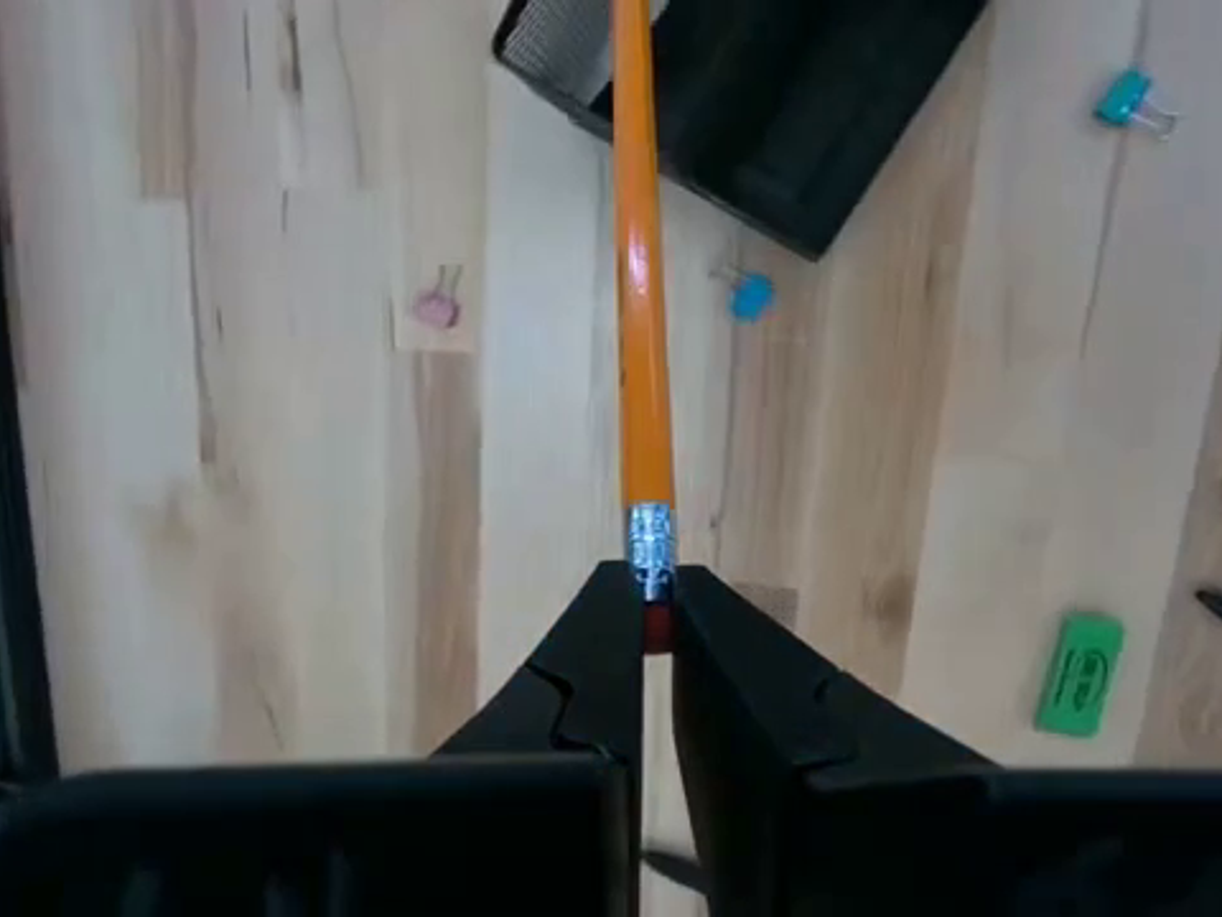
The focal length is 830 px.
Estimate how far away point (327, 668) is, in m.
0.38
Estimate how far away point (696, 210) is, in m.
0.30
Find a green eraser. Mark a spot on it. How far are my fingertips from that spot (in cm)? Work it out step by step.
Where the fingertips would meet: pixel (670, 609), depth ≈ 11.0 cm
Green eraser: pixel (1093, 635), depth ≈ 30.1 cm
Forward = object depth - fingertip depth = 30.1 - 11.0 = 19.1 cm
Right of the fingertips ≈ 17.4 cm
Down from the fingertips ≈ 4.4 cm
Straight-line distance = √(forward² + right² + down²) = √(19.1² + 17.4² + 4.4²) = 26.2 cm
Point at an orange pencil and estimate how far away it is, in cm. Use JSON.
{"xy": [642, 306], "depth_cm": 12.6}
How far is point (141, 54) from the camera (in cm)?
33.0
